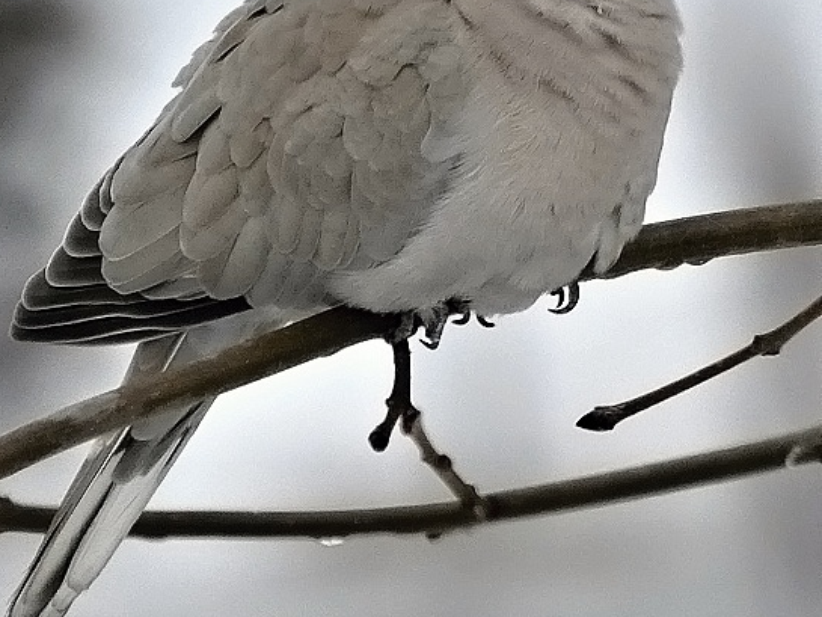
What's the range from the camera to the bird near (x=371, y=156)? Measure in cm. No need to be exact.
63cm

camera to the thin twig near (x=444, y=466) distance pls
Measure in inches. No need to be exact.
24in

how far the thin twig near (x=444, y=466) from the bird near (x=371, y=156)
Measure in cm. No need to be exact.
10cm

